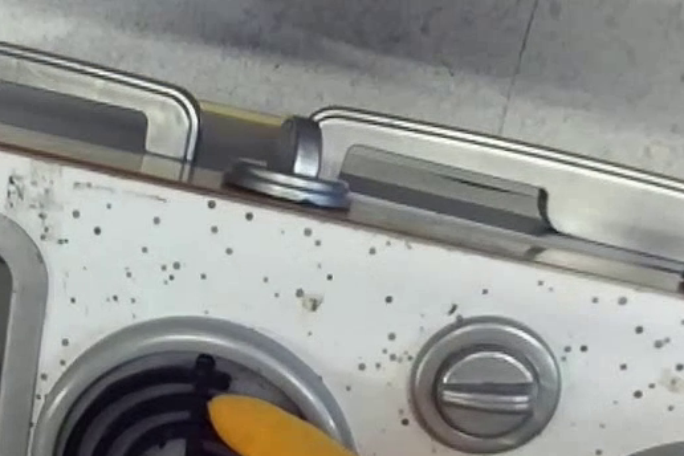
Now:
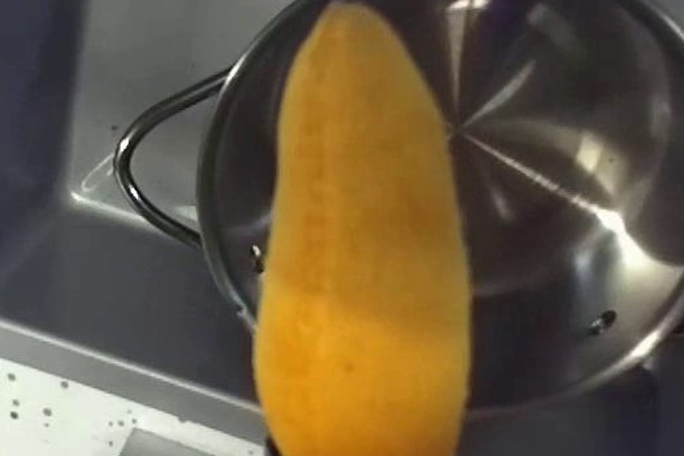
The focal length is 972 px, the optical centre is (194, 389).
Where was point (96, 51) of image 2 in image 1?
out of view
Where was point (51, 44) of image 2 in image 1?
out of view
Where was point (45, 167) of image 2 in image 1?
out of view
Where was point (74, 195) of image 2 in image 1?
out of view
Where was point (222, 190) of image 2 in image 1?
out of view
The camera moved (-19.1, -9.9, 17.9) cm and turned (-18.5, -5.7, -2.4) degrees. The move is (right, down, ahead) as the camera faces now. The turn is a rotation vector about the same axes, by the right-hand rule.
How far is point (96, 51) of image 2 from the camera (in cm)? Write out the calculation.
In image 1: out of view, so can't triangulate
Depth by eye: about 29.4 cm
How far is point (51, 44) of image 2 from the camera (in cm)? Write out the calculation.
In image 1: out of view, so can't triangulate
Depth by eye: about 28.9 cm
